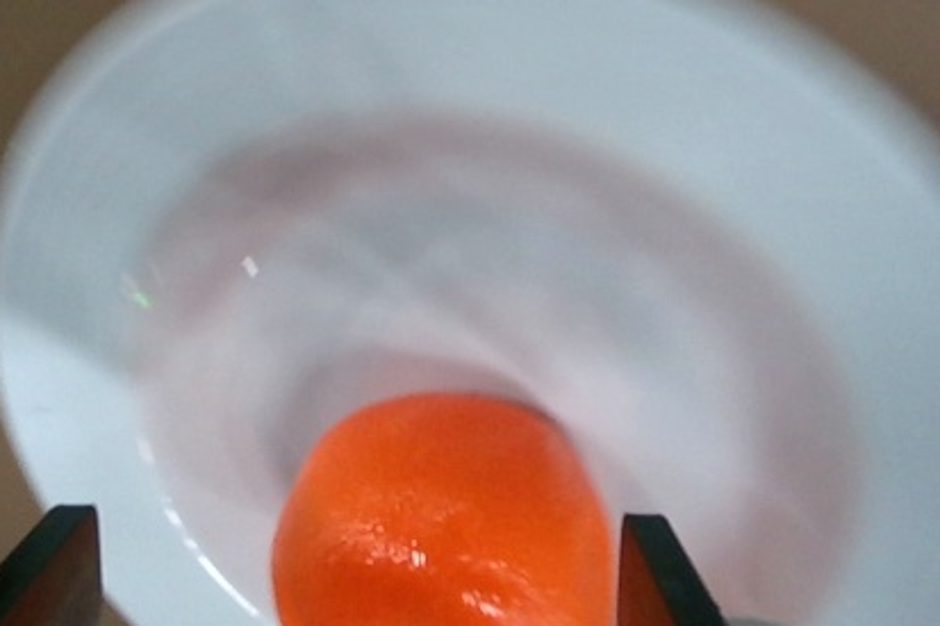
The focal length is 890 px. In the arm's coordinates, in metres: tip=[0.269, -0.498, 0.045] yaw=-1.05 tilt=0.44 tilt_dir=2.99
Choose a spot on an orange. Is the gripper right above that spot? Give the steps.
Orange: pixel (444, 563)
Going straight down, the gripper lands at: (363, 557)
Error right in the picture ≈ 0.016 m
Error up in the picture ≈ 0.001 m
Picture right, in the arm's axes = (cos(yaw), sin(yaw)) = (cos(-1.05), sin(-1.05)) = (0.498, -0.867)
Picture up, in the arm's axes = (-sin(yaw), cos(yaw)) = (0.867, 0.498)
Move = error right · picture right + error up · picture up = 0.016 · (0.498, -0.867) + 0.001 · (0.867, 0.498) = (0.009, -0.013) m
New position = tip + move = (0.269, -0.498) + (0.009, -0.013) = (0.278, -0.511) m
Length of the move = √(0.009² + (-0.013)²) = 0.016 m
Lined up (within 0.02 m)? 0.016 < 0.02, so yes
